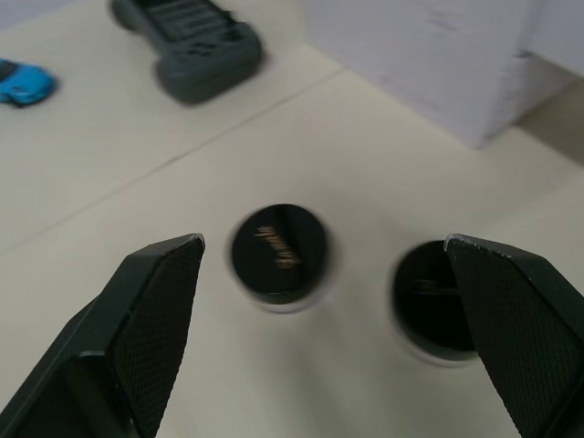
Operator: Is it pixel [304, 302] or pixel [148, 357] that's closer to the camera?
Robot: pixel [148, 357]
Operator: which is deeper pixel [254, 52] or pixel [192, 291]
Robot: pixel [254, 52]
Operator: Say whether pixel [141, 253] is located less than 100 mm from the camera that shot this. (yes/no)
Robot: yes
Operator: What's the distance from my viewpoint to pixel [152, 321]?
Robot: 66 mm
Operator: depth of pixel [536, 355]
Robot: 65 mm
